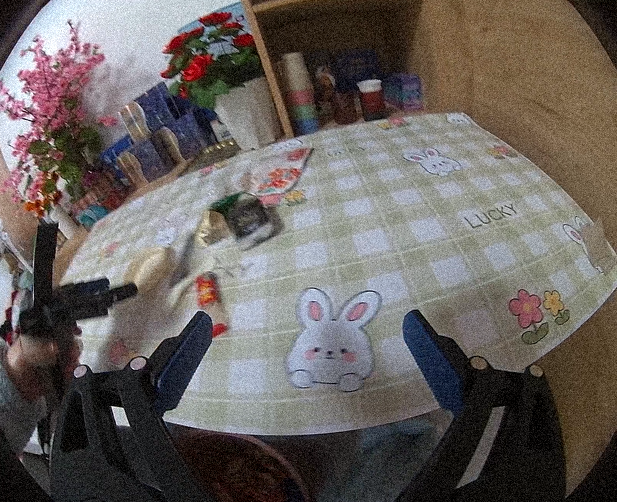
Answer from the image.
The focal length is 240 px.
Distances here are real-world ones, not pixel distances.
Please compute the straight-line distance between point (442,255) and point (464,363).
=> 16.9 centimetres
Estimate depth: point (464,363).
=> 6.4 centimetres
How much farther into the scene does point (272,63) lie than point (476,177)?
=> 13.9 centimetres
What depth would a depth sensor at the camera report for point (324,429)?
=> 13.4 centimetres
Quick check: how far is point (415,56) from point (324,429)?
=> 81.5 centimetres
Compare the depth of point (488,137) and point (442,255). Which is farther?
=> point (488,137)
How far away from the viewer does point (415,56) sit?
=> 45.9 centimetres
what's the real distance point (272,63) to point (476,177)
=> 48.3 centimetres
